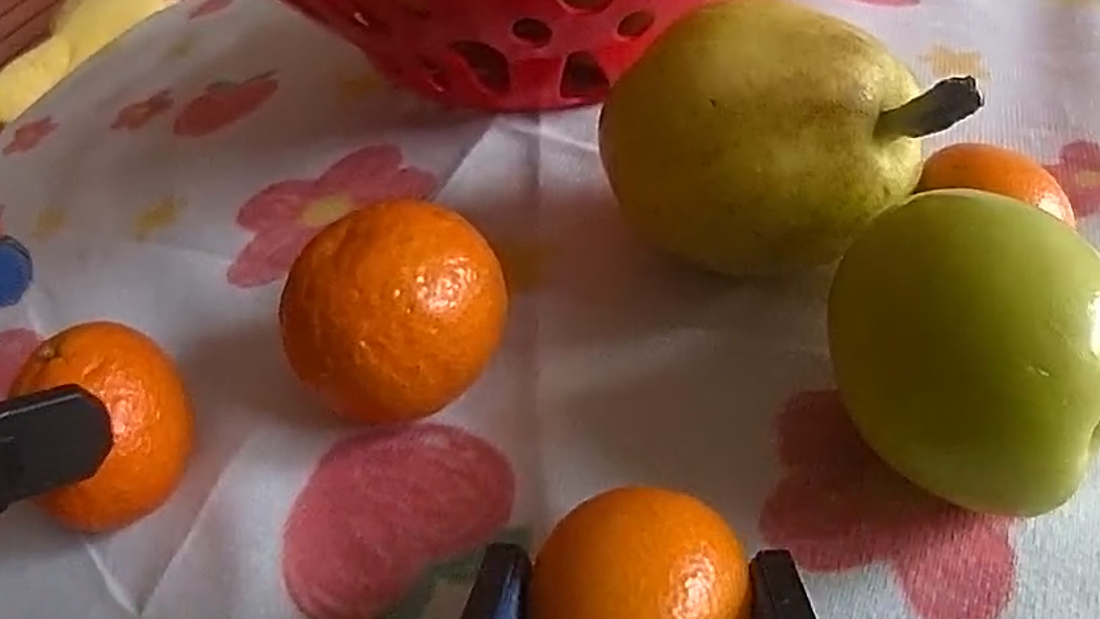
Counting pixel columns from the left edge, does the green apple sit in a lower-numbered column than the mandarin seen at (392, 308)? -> No
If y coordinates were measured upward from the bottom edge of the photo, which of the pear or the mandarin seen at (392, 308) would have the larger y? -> The pear
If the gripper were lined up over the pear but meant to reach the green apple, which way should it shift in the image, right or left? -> Right
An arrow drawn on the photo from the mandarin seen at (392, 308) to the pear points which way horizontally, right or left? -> Right
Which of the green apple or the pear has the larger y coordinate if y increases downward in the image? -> The green apple
